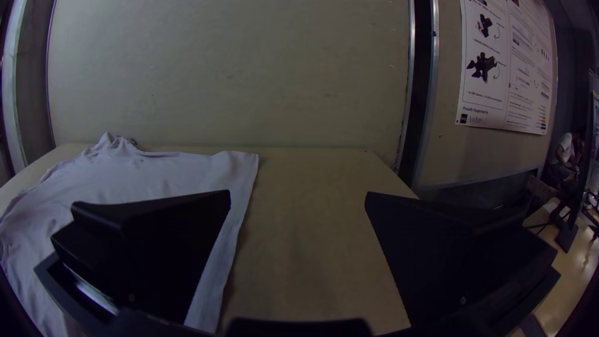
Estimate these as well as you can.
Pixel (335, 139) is 2.1cm above the table.
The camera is 20.2cm above the table.
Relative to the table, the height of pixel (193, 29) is 32.2cm.
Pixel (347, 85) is 17.0cm above the table.
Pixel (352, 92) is 15.2cm above the table.
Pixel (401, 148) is 0.0cm above the table.
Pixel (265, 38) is 28.3cm above the table.
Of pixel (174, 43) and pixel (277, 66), pixel (277, 66) is lower.
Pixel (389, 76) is 20.8cm above the table.
